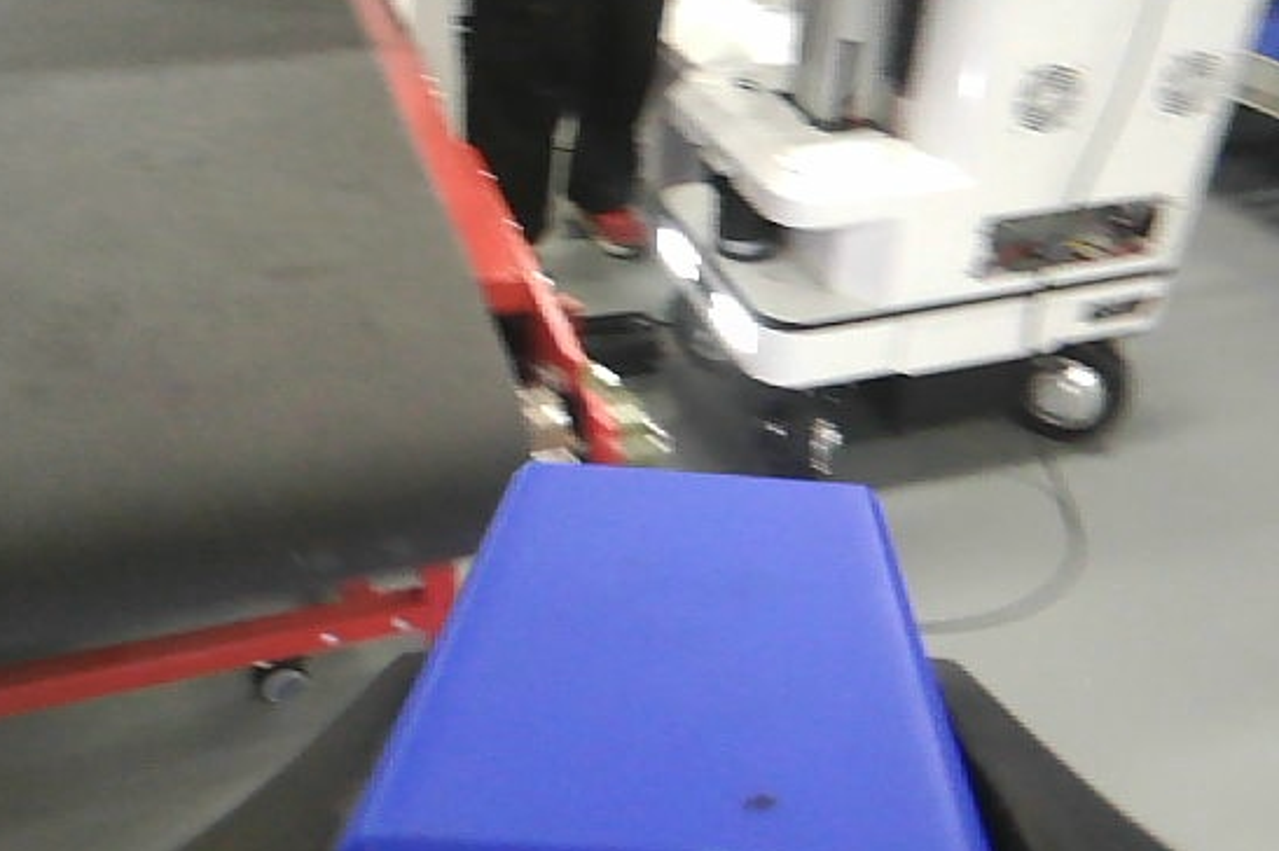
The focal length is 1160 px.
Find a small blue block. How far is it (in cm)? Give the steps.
Location: (665, 819)
Edges: (384, 758), (959, 758)
Apparent span = 959 - 384 = 575 px
Physical span ≈ 4.5 cm
Depth = focal length * physical span / apparent span = 1160 * 4.5 / 575 = 9.1 cm
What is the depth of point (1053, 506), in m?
1.866
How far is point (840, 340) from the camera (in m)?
1.687
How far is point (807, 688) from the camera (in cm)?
10.0
